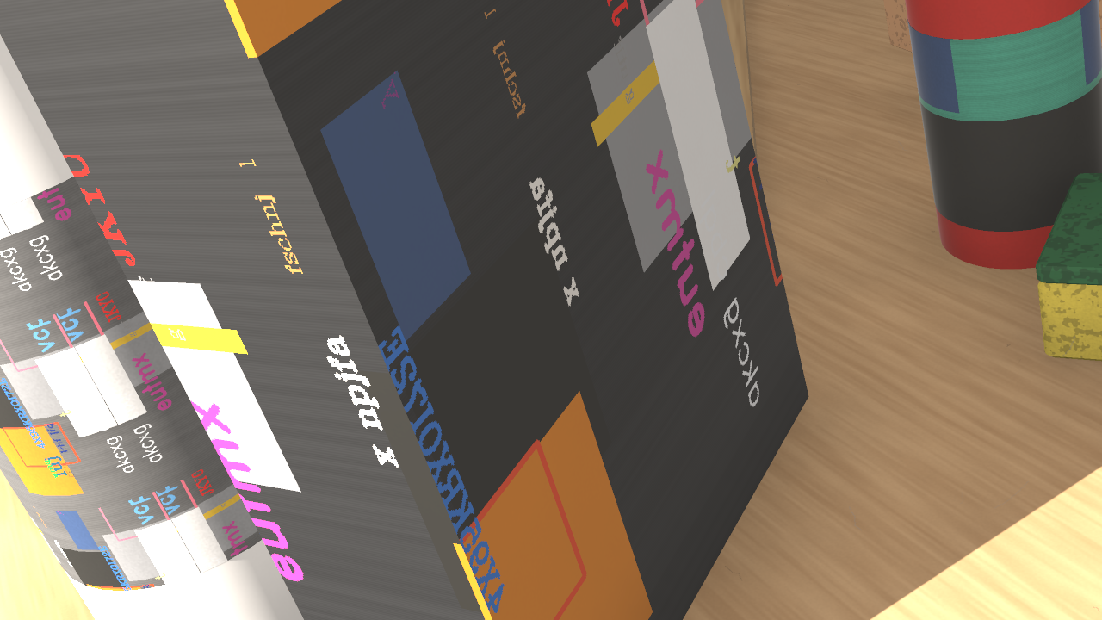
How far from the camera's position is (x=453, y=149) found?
25.0 cm

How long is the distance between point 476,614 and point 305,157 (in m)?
0.108

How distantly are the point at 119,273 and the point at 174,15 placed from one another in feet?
0.392

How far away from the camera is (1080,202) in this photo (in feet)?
1.307

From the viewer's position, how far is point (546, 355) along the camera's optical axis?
281 millimetres

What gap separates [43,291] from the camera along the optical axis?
308 mm

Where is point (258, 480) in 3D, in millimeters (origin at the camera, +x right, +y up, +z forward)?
(-64, -38, 284)

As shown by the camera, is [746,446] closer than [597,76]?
No

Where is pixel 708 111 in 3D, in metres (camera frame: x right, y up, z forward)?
(0.042, 0.053, 0.341)

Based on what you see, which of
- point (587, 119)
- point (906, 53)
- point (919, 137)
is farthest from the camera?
point (906, 53)

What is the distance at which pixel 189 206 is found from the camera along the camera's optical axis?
238 millimetres

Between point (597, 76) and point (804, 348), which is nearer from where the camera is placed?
point (597, 76)

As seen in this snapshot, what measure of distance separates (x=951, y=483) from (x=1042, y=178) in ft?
0.389

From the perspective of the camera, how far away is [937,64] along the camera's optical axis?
16.27 inches

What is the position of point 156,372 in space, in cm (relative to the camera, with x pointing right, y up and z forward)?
(-10.0, -1.6, 32.7)

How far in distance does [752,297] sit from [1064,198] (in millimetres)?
127

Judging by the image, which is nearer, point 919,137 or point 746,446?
point 746,446

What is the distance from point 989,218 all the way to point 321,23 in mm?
283

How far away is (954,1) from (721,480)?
0.166 m

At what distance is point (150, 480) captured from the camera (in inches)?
13.27

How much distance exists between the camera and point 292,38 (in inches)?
8.39

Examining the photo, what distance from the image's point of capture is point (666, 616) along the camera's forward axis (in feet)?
1.099

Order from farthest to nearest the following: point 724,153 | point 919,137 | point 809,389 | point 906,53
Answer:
point 906,53
point 919,137
point 809,389
point 724,153
